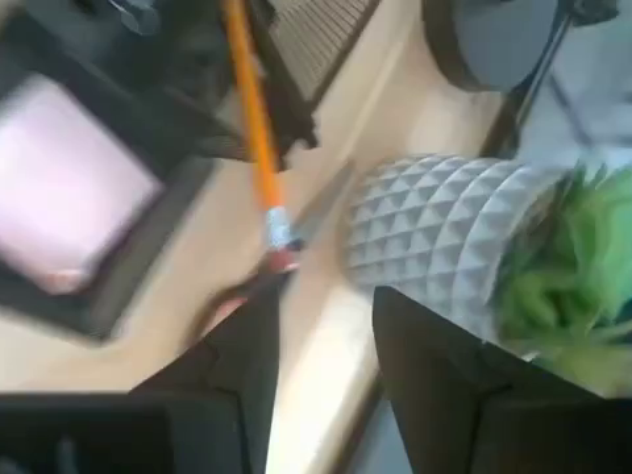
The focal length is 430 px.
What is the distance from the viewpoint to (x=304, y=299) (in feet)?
1.09

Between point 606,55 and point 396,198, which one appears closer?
point 396,198

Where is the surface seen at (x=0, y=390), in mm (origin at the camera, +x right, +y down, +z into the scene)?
(-167, 82, 210)

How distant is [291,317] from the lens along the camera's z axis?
328 mm

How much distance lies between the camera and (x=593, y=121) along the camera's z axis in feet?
8.11

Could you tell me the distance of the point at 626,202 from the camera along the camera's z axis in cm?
27.0

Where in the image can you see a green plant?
(452, 250)

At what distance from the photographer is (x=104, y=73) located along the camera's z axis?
20.6cm

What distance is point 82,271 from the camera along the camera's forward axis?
223mm

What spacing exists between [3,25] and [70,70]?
0.03m

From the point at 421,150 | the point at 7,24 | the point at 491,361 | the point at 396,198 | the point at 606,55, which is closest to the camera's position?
the point at 491,361

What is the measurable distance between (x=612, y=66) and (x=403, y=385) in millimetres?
3034

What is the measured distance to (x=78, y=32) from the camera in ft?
0.64

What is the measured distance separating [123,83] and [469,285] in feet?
0.72

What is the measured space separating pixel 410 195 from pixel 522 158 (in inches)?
7.96

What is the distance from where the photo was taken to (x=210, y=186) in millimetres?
261

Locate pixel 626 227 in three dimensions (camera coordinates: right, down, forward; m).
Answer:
(0.183, -0.006, 0.269)

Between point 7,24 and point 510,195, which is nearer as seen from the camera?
point 7,24

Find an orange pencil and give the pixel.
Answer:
(250, 105)
